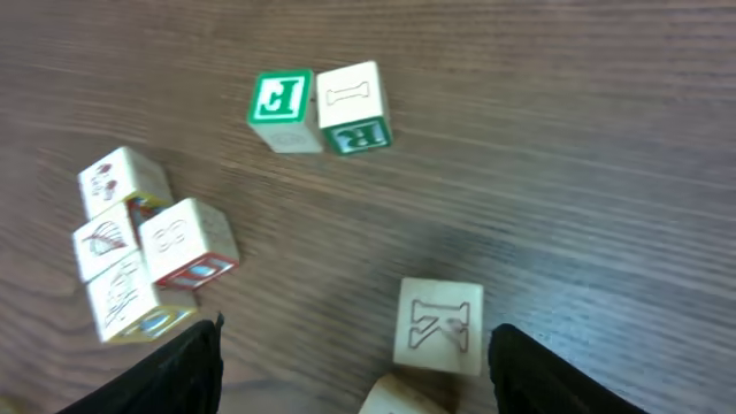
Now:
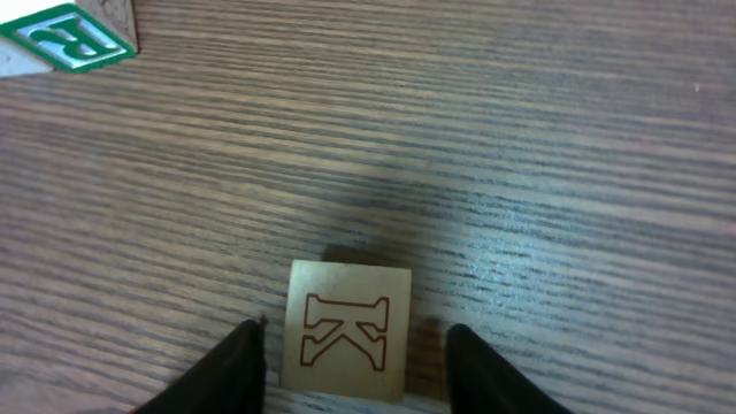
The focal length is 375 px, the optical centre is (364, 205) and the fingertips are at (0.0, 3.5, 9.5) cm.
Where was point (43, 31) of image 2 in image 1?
[347, 131]
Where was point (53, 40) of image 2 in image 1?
[348, 136]
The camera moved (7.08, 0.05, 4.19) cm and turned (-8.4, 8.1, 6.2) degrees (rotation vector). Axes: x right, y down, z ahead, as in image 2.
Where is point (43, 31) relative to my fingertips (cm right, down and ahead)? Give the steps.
In image 1: (347, 131)
Lens distortion: small
Corrected for the turn = (347, 131) rotated by (8.4, -8.1, -6.2) degrees = (280, 75)
Parallax in x = 280 - 43 = 237 px
Pixels from centre = 280 - 364 = -84 px
Depth = (focal length × move right - pixels from centre × move ahead) / parallax = (375 × 7.08 - (-84) × 4.19) / 237 = (2655 - (-351.96)) / 237 = 3006.96 / 237 = 12.7 cm
Right of the camera ≈ -11.0 cm
Down from the camera ≈ -6.0 cm
Offset = (right, down, depth) - fingertips = (-11.0, -6.0, 12.7) - (0.0, 3.5, 9.5) = (-11.0, -9.5, 3.2) cm
Would the fingertips close on that exact spot? no
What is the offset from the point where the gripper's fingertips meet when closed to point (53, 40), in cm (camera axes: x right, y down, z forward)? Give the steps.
In image 1: (348, 136)
Lens distortion: small
Corrected for the turn = (348, 136) rotated by (8.4, -8.1, -6.2) degrees = (282, 81)
Parallax in x = 282 - 53 = 229 px
Pixels from centre = 282 - 364 = -82 px
Depth = (focal length × move right - pixels from centre × move ahead) / parallax = (375 × 7.08 - (-82) × 4.19) / 229 = (2655 - (-343.58)) / 229 = 2998.58 / 229 = 13.1 cm
Right of the camera = (x - centre x) × depth / focal length = (53 - 364) × 13.1 / 375 = -10.9 cm
Down from the camera = (y - centre y) × depth / focal length = (40 - 205) × 13.1 / 375 = -5.8 cm
Offset = (right, down, depth) - fingertips = (-10.9, -5.8, 13.1) - (0.0, 3.5, 9.5) = (-10.9, -9.3, 3.6) cm
Would the fingertips close on that exact spot? no
